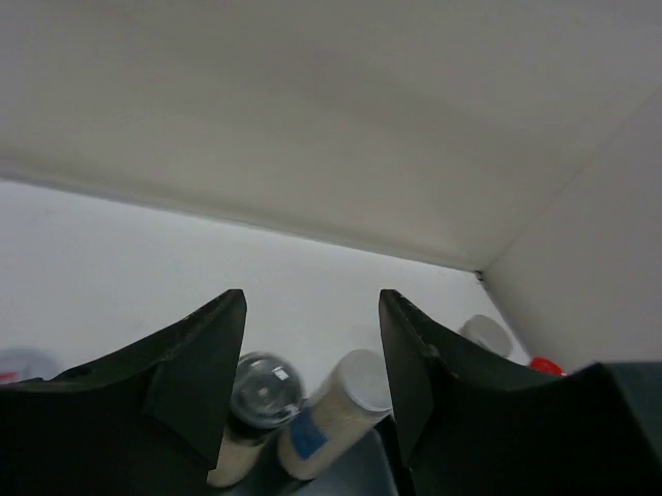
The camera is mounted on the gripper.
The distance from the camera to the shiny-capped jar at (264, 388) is 30.5 centimetres.
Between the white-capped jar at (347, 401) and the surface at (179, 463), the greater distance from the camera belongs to the white-capped jar at (347, 401).
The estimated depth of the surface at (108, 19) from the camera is 44.0 centimetres.
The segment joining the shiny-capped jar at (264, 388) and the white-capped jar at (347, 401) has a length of 6.8 centimetres.
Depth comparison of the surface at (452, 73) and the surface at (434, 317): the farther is the surface at (434, 317).
